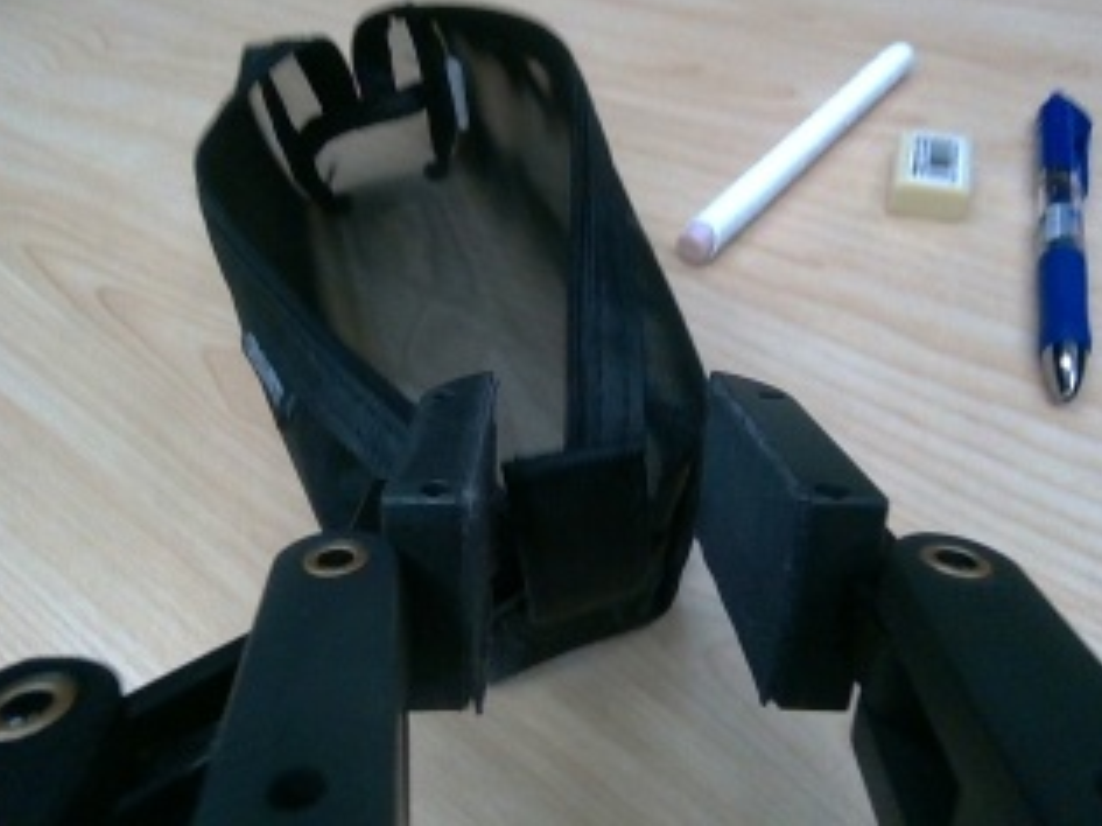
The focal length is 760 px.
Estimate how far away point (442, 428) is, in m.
0.09
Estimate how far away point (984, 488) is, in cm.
18.2
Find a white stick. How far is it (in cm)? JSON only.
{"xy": [785, 162], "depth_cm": 25.6}
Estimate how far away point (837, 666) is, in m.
0.08
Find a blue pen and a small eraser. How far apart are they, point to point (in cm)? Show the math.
Blue pen: pixel (1061, 124), depth ≈ 25.4 cm
Small eraser: pixel (928, 194), depth ≈ 24.0 cm
Gap across the image ≈ 6.0 cm
Depth gap = 25.4 - 24.0 = 1.4 cm
Straight-line distance = √(gap across the image² + depth gap²) = √(6.0² + 1.4²) = 6.2 cm
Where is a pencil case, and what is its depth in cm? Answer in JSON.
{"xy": [435, 253], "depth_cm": 24.9}
